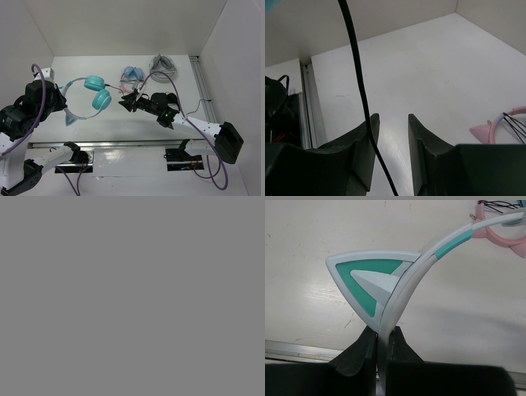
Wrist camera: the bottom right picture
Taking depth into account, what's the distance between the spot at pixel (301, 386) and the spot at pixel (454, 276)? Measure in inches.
21.0 in.
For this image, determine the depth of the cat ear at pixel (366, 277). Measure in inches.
4.5 in.
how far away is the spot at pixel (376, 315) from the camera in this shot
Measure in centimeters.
12.1 cm.
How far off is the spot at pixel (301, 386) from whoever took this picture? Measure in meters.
0.031 m.
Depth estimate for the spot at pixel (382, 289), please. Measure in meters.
0.115 m.
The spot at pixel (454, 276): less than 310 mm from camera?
No.
